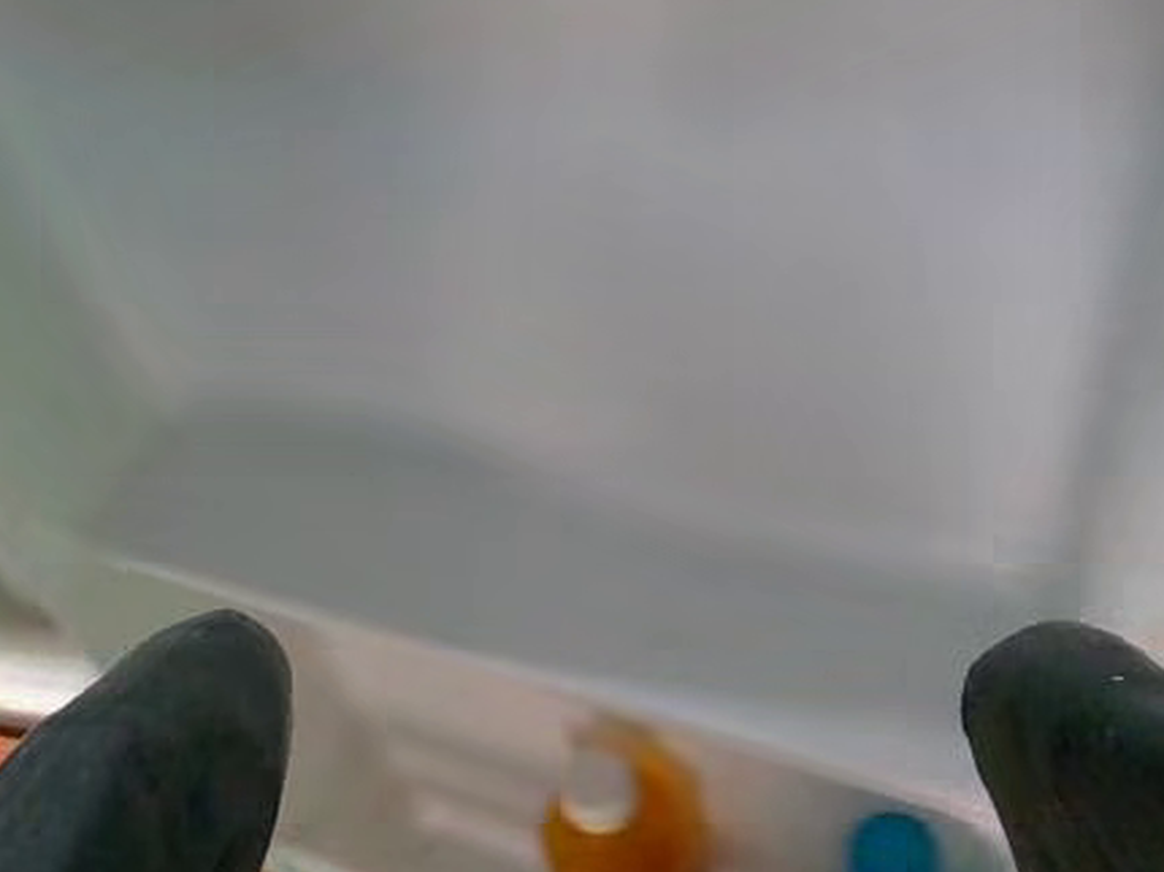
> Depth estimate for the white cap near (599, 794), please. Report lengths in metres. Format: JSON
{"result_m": 0.411}
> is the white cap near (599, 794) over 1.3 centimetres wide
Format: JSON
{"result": true}
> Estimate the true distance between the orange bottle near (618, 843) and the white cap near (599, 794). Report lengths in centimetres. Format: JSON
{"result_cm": 2.1}
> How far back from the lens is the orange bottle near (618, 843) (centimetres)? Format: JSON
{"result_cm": 41.5}
